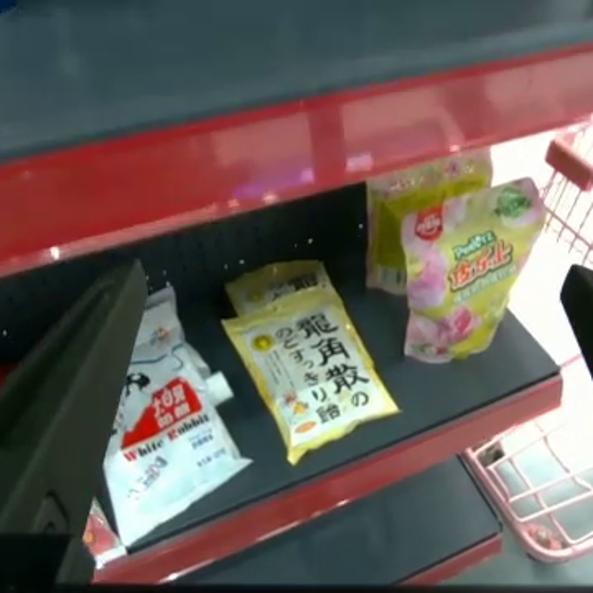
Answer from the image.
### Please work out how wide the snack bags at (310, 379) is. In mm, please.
about 131mm

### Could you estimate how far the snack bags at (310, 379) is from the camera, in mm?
about 594mm

